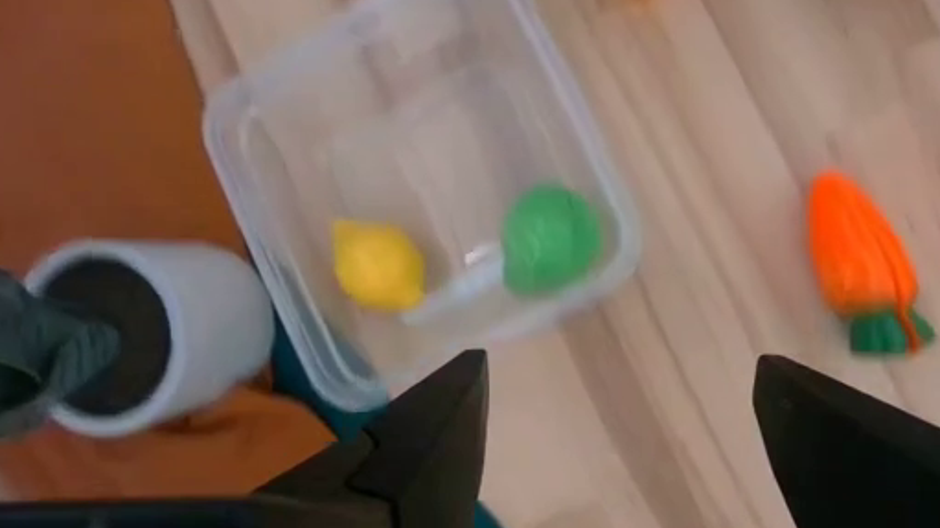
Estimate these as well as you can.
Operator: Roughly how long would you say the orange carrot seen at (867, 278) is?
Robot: about 8.9 cm
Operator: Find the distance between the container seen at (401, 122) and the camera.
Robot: about 34.2 cm
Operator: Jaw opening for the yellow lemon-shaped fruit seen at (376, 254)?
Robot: about 4.3 cm
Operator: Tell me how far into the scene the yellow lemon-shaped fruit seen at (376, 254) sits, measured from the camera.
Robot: about 29.8 cm
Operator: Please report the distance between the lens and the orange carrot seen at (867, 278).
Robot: about 27.0 cm
